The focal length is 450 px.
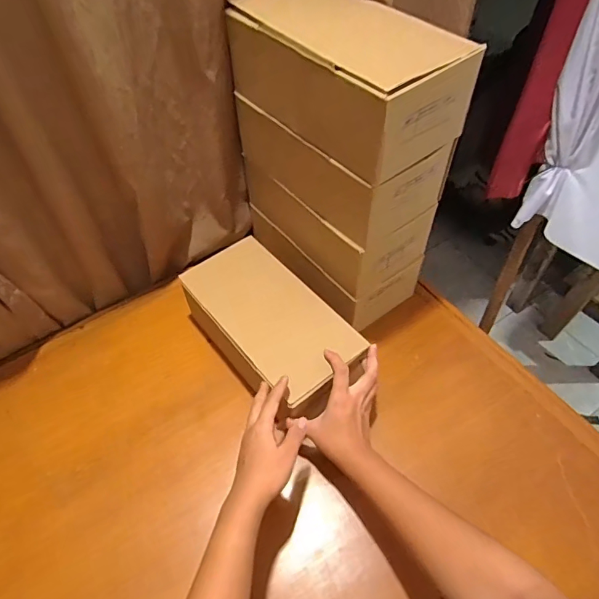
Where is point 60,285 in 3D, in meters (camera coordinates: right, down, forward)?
(-0.369, -0.021, 0.676)

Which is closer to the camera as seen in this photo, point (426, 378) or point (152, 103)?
point (152, 103)

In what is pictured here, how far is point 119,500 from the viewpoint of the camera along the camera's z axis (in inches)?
22.45

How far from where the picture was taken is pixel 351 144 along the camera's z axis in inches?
19.03

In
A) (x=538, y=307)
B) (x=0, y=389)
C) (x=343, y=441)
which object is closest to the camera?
(x=343, y=441)

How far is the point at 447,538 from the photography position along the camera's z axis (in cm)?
39.9

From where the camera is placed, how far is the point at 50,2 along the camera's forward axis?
40.7cm

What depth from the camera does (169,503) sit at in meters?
0.569

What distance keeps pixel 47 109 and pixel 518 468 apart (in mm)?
711

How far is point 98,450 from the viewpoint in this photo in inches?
24.05

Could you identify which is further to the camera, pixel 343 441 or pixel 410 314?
pixel 410 314

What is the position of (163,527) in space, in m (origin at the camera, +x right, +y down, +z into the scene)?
(-0.173, 0.289, 0.551)

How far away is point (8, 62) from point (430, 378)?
2.089 feet

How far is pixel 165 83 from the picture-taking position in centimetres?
57.1

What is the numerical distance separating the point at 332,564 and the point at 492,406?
0.305m

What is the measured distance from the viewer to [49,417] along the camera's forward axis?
2.086ft

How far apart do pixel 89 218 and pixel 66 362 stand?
0.783ft

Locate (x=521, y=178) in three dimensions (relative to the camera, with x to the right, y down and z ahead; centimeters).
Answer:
(49.5, -26.9, 104.6)

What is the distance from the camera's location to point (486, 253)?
5.685 ft

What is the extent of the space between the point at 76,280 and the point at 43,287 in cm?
4.8

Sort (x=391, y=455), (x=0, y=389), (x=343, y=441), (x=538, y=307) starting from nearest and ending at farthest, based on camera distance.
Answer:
(x=343, y=441), (x=391, y=455), (x=0, y=389), (x=538, y=307)

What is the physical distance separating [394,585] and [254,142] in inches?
23.13
